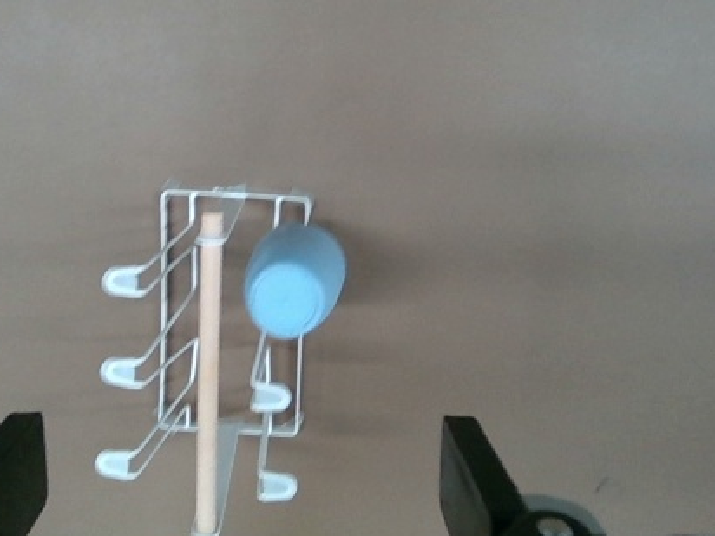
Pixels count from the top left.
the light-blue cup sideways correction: right 1.8 centimetres
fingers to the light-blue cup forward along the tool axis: 29.2 centimetres
